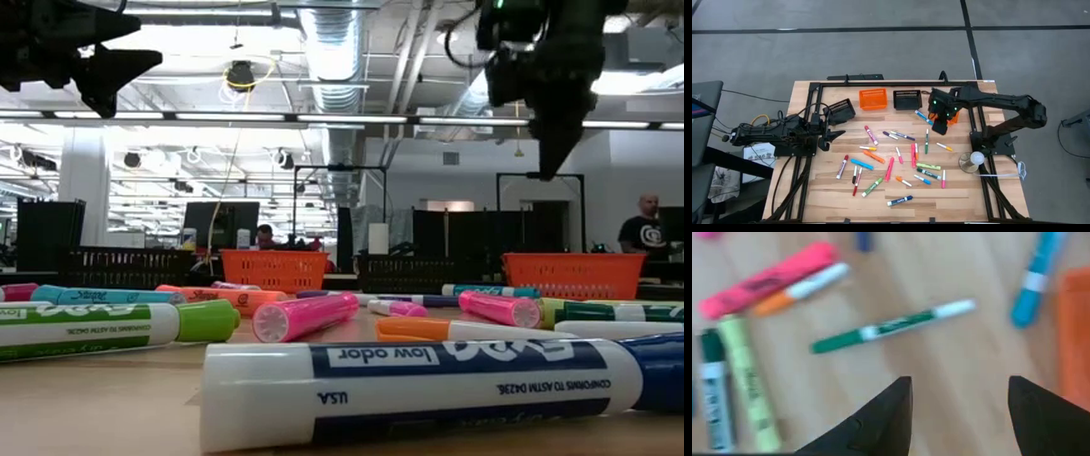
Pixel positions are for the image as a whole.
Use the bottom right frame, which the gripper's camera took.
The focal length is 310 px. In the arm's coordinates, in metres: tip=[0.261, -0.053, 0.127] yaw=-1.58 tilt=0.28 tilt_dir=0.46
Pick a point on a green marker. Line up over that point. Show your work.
Green marker: at (892, 326)
Where the gripper would land: (967, 338)
Gap right in the image ≈ -0.058 m
Gap up in the image ≈ 0.009 m
Image right, in the arm's axes = (cos(yaw), sin(yaw)) = (cos(-1.58), sin(-1.58)) = (-0.009, -1.000)
Image up, in the arm's axes = (-sin(yaw), cos(yaw)) = (1.000, -0.009)
Move = gap right × image right + gap up × image up = -0.058 × (-0.009, -1.000) + 0.009 × (1.000, -0.009) = (0.010, 0.058) m
Target = tip + move = (0.261, -0.053) + (0.010, 0.058) = (0.271, 0.005) m
Distance to move = √(0.010² + 0.058²) = 0.059 m
Lined up to begin with (within 0.02 m)? 0.059 ≥ 0.02, so no
